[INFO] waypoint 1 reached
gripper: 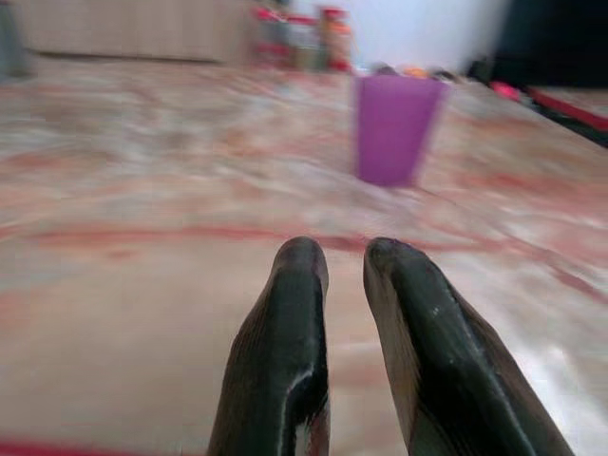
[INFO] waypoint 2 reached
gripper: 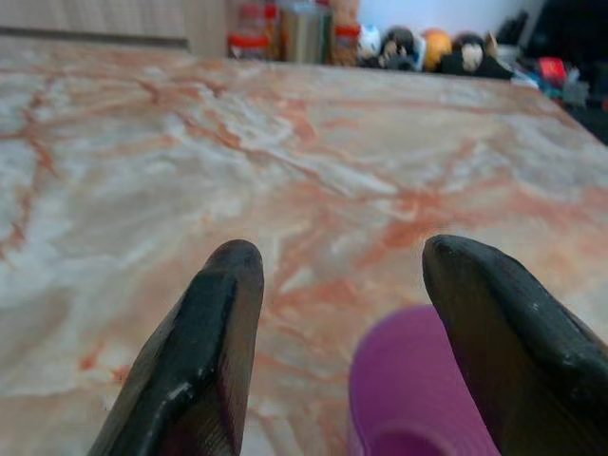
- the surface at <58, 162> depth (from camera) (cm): 35.7
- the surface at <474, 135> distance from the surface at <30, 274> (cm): 44.3
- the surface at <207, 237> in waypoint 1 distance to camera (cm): 21.3
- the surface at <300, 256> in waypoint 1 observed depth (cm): 8.1
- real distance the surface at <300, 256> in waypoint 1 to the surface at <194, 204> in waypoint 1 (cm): 17.9
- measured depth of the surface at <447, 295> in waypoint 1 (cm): 6.7
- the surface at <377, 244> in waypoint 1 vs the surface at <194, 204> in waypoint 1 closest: surface at <377, 244> in waypoint 1
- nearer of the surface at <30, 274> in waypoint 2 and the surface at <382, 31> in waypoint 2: surface at <30, 274> in waypoint 2
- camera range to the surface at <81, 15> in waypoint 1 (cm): 90.6
